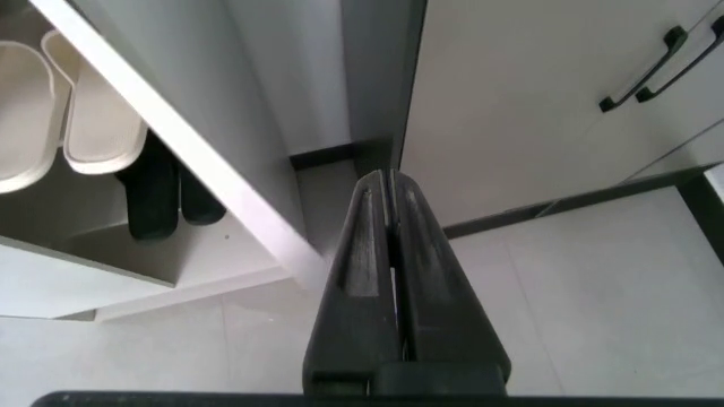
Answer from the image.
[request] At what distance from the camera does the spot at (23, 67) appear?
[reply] 408 mm
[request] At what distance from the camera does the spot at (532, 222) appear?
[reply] 1014 mm
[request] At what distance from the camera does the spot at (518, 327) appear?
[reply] 935 mm
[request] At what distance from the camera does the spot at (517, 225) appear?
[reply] 1011 mm
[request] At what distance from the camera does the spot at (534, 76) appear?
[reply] 396 mm
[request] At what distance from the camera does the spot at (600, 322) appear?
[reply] 934 mm
